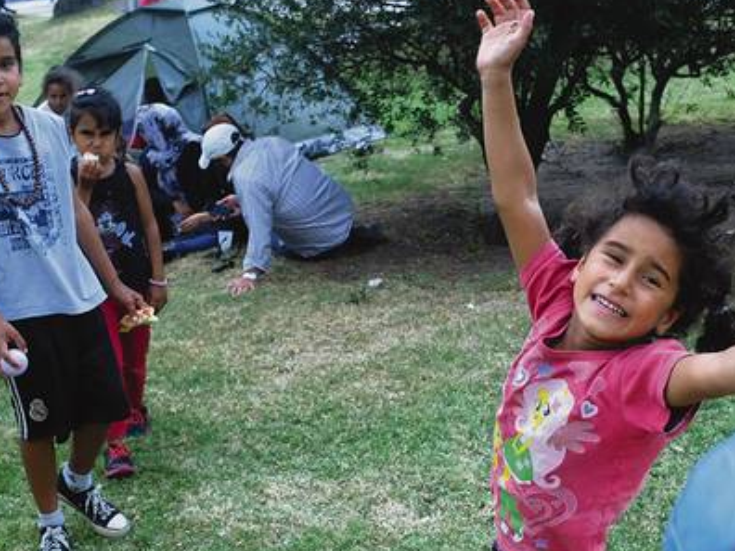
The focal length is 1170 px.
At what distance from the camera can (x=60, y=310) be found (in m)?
3.69

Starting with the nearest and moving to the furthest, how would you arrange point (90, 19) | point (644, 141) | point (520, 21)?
point (520, 21) < point (644, 141) < point (90, 19)

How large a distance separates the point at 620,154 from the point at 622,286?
8869mm

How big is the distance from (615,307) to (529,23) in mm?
856

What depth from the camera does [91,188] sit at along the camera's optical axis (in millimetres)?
4588

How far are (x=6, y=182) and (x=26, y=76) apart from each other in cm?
1724

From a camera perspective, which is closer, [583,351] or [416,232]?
[583,351]

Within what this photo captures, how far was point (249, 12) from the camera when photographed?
25.2ft

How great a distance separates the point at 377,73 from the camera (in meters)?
7.78

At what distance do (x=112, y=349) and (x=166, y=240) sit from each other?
4.48m

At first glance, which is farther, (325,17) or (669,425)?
(325,17)

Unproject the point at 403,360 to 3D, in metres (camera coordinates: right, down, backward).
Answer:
(0.18, 0.41, -5.66)

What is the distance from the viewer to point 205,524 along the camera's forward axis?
414 cm

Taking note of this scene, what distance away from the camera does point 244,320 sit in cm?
659

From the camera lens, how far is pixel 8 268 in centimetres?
363

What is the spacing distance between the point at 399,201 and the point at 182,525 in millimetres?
5667

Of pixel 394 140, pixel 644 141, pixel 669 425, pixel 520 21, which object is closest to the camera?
pixel 669 425

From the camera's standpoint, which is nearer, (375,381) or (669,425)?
(669,425)

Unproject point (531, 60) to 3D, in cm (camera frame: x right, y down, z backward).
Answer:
(101, -132, -719)

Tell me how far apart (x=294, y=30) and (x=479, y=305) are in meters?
2.16

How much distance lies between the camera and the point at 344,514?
413 cm

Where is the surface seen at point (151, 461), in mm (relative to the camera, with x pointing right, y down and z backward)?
(-863, 744, -4742)

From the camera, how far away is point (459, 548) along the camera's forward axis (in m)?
3.80
